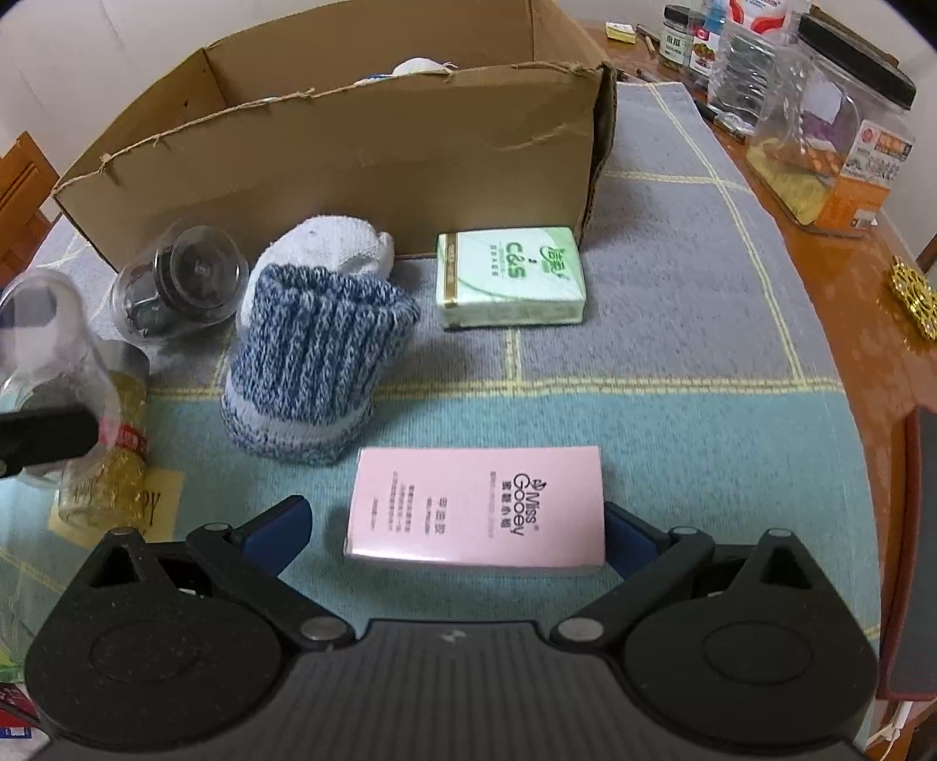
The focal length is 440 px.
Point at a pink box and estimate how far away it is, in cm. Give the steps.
Position in the image: (467, 508)
Edges: (350, 510), (603, 510)
Span in pixels = 603 - 350 = 253 px
Actual span ~ 7.5 cm
Distance from the camera = focal length * actual span / span in pixels = 440 * 7.5 / 253 = 13.0 cm
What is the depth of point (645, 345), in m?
0.181
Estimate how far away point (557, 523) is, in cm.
11.8
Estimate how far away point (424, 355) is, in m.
0.190
